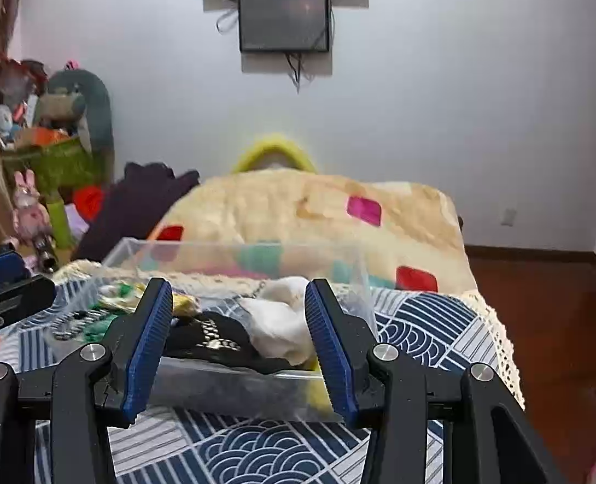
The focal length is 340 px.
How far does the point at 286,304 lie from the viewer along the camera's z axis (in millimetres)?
239

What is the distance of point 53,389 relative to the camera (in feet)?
0.189

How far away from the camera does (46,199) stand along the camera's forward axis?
89.6cm

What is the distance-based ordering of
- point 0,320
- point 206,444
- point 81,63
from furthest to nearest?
point 81,63, point 206,444, point 0,320

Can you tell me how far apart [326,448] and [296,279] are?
0.136 meters

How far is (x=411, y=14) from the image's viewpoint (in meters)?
1.193

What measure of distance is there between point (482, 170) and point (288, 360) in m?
1.644

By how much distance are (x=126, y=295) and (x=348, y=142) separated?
4.694 feet

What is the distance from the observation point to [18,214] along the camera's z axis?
0.849 meters

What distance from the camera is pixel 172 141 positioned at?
5.264 ft

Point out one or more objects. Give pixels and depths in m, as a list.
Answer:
- pouch (279, 317): 0.224 m
- cream blanket (311, 210): 0.767 m

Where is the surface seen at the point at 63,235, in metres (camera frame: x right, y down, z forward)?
(-0.757, -0.006, 0.913)

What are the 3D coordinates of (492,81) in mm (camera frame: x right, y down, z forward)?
(964, -707, 1279)

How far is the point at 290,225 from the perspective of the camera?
0.724 meters

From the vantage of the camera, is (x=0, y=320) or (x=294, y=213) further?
(x=294, y=213)

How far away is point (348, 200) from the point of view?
2.657ft

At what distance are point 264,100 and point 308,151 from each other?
1.024 feet

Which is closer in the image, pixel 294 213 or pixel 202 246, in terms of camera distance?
pixel 202 246
